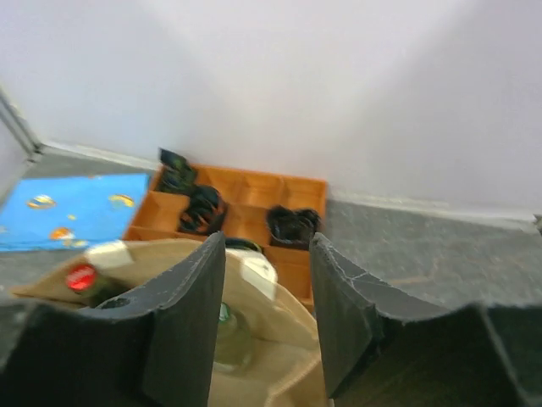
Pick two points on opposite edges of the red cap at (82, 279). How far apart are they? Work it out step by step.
Real size ≈ 2.3 cm
Edges: (76, 267), (87, 288)
Apparent size = sqrt((87 - 76)^2 + (288 - 267)^2) = 24 px
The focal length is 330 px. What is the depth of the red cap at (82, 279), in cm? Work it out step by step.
Depth = focal length * real size / apparent size = 330 * 2.3 / 24 = 31.6 cm
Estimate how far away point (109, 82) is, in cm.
61.8
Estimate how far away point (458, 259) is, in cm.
59.6
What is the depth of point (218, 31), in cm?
49.7
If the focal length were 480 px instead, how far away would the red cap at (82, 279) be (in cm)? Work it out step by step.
Depth = focal length * real size / apparent size = 480 * 2.3 / 24 = 46.0 cm
